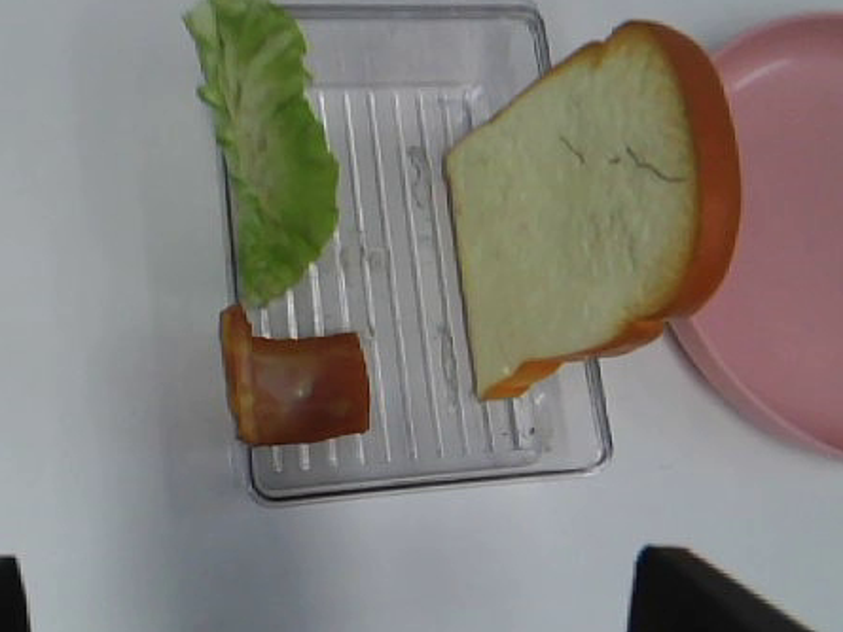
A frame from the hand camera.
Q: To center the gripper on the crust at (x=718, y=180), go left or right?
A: Should be right.
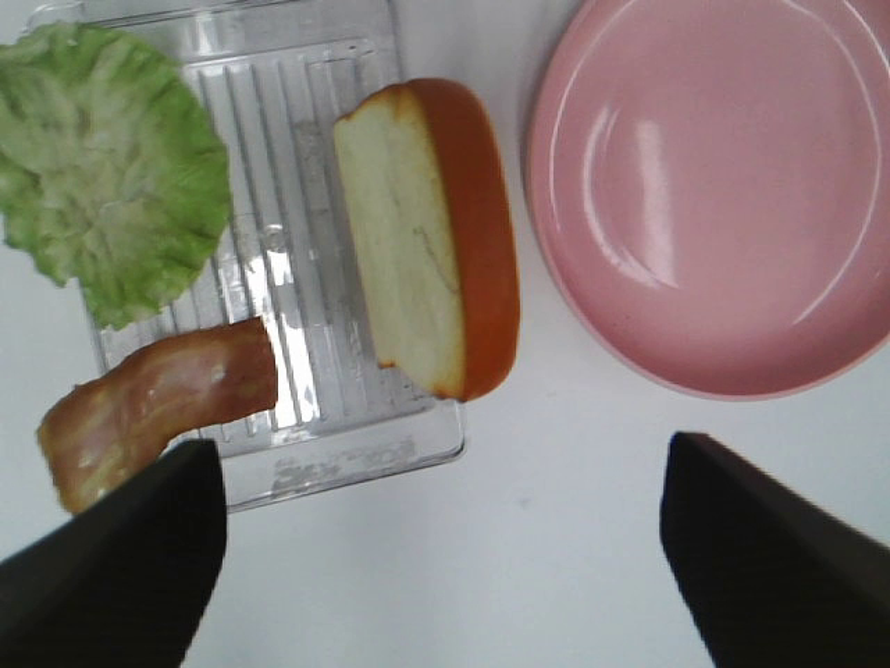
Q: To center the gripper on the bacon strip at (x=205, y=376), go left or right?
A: Should be left.
